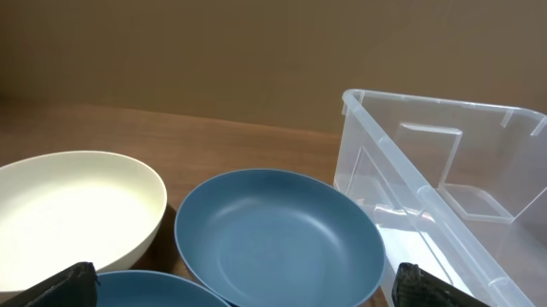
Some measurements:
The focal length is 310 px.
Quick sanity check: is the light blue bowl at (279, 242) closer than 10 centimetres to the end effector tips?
no
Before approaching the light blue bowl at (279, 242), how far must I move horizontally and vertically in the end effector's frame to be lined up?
right: 3.5 centimetres, down: 15.2 centimetres
